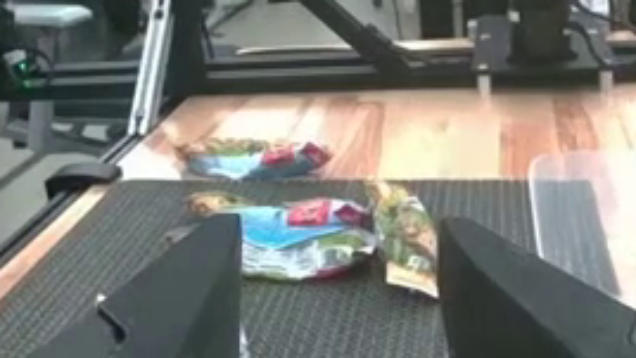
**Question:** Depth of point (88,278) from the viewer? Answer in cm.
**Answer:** 49.7

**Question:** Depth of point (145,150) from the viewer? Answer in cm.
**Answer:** 70.3

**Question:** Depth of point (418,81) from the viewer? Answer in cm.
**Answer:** 77.8

